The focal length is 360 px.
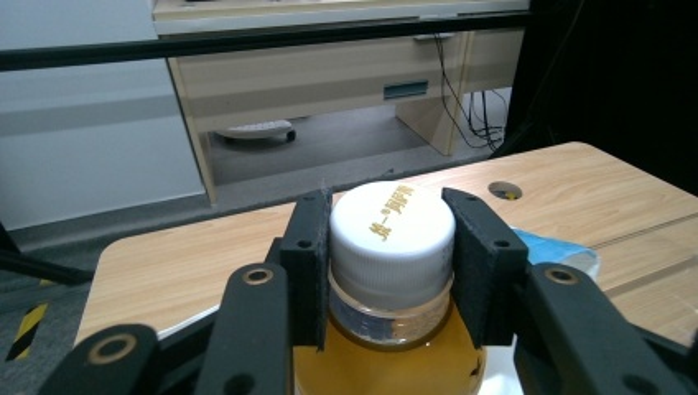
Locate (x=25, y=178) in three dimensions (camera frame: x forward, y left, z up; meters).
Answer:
(1.217, 1.113, 0.065)

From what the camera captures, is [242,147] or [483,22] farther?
[242,147]

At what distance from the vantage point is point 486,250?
72 mm

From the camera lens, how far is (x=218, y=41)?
94.1cm

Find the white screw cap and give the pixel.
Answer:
(392, 239)

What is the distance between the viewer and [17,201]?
49.15 inches

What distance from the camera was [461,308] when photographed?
8.4 cm

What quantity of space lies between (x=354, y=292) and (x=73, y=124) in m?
1.452

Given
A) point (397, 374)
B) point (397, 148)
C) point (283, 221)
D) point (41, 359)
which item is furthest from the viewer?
point (397, 148)

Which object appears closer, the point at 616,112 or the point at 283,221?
the point at 283,221

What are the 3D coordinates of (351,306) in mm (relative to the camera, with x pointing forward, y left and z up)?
(82, 0, -25)

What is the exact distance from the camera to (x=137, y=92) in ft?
3.899

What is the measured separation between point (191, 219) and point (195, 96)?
477 mm

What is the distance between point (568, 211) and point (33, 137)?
1.508m

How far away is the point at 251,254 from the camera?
1.414ft

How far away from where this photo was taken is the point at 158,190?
1.397 metres

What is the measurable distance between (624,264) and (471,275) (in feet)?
1.476

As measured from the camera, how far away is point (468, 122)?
184.0 centimetres
